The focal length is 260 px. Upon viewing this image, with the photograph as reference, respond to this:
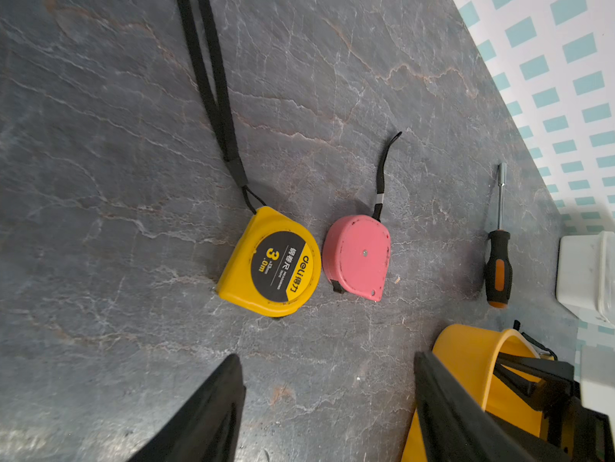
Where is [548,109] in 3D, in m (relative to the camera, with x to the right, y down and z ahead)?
(0.404, -0.189, 0.396)

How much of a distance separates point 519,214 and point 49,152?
1.840 feet

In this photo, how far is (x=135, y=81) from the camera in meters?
0.142

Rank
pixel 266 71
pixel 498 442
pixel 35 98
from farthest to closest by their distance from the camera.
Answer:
pixel 266 71
pixel 35 98
pixel 498 442

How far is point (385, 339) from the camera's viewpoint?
9.44 inches

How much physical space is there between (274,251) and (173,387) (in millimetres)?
89

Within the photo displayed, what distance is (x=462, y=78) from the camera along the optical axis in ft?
1.040

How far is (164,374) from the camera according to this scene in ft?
0.492

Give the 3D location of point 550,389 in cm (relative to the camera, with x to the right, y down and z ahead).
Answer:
(22.8, 14.0, 22.9)

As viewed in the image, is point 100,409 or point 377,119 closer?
point 100,409

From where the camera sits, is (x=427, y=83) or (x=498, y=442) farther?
(x=427, y=83)

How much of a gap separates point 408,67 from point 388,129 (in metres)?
0.075

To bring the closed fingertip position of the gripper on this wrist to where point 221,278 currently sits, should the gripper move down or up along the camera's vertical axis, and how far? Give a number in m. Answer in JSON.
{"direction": "up", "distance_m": 0.023}

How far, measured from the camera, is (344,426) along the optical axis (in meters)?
0.215

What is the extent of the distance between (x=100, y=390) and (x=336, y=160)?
19.4 centimetres

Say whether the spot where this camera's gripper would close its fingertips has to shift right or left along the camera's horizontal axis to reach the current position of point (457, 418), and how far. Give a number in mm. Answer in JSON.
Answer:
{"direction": "right", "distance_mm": 31}

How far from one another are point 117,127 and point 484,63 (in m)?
0.443

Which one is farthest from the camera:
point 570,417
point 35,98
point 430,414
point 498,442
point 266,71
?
point 570,417

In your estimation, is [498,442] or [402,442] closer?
[498,442]

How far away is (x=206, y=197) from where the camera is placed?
6.32 inches

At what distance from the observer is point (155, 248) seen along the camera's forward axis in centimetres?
14.7

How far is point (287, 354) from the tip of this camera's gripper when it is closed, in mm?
100

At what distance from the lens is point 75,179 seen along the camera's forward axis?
0.131 meters

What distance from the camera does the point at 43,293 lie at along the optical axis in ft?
0.413

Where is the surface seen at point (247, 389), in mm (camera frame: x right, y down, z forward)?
(-39, 97, 175)

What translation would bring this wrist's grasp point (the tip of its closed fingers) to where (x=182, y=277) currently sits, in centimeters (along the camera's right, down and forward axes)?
(-7.8, -2.3, 5.8)

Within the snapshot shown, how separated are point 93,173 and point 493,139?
45.7 centimetres
